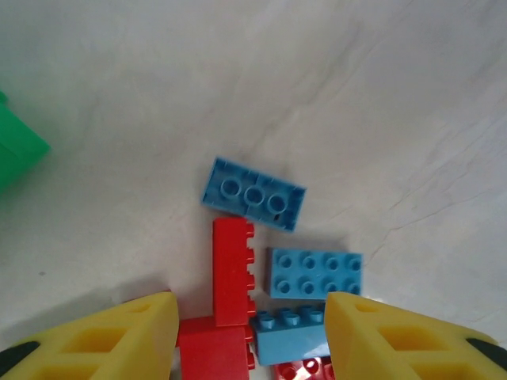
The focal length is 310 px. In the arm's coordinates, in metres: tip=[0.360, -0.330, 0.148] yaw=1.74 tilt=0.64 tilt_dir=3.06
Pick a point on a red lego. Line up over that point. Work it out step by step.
Red lego: pixel (233, 281)
Spot straight below the gripper: (222, 276)
Error right in the image ≈ 0.008 m
Error up in the image ≈ -0.003 m
Image right, in the arm's axes = (cos(yaw), sin(yaw)) = (cos(1.74), sin(1.74)) = (-0.168, 0.986)
Image up, in the arm's axes = (-sin(yaw), cos(yaw)) = (-0.986, -0.168)
Move = error right × image right + error up × image up = 0.008 × (-0.168, 0.986) + (-0.003) × (-0.986, -0.168) = (0.002, 0.008) m
Target = tip + move = (0.360, -0.330) + (0.002, 0.008) = (0.362, -0.322) m
Length of the move = √(0.002² + 0.008²) = 0.008 m
Lined up to begin with (within 0.02 m)? 0.008 < 0.02, so yes
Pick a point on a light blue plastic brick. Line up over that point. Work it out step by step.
Light blue plastic brick: pixel (240, 190)
Spot straight below the gripper: (222, 276)
Error right in the image ≈ 0.012 m
Error up in the image ≈ 0.053 m
Image right, in the arm's axes = (cos(yaw), sin(yaw)) = (cos(1.74), sin(1.74)) = (-0.168, 0.986)
Image up, in the arm's axes = (-sin(yaw), cos(yaw)) = (-0.986, -0.168)
Move = error right × image right + error up × image up = 0.012 × (-0.168, 0.986) + 0.053 × (-0.986, -0.168) = (-0.054, 0.003) m
Target = tip + move = (0.360, -0.330) + (-0.054, 0.003) = (0.306, -0.327) m
Length of the move = √((-0.054)² + 0.003²) = 0.054 m
Lined up to begin with (within 0.02 m)? 0.054 ≥ 0.02, so no
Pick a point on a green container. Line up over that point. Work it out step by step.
Green container: pixel (21, 148)
Spot straight below the gripper: (222, 276)
Error right in the image ≈ -0.112 m
Error up in the image ≈ 0.072 m
Image right, in the arm's axes = (cos(yaw), sin(yaw)) = (cos(1.74), sin(1.74)) = (-0.168, 0.986)
Image up, in the arm's axes = (-sin(yaw), cos(yaw)) = (-0.986, -0.168)
Move = error right × image right + error up × image up = -0.112 × (-0.168, 0.986) + 0.072 × (-0.986, -0.168) = (-0.052, -0.123) m
Target = tip + move = (0.360, -0.330) + (-0.052, -0.123) = (0.308, -0.453) m
Length of the move = √((-0.052)² + (-0.123)²) = 0.134 m
Lined up to begin with (within 0.02 m)? 0.134 ≥ 0.02, so no
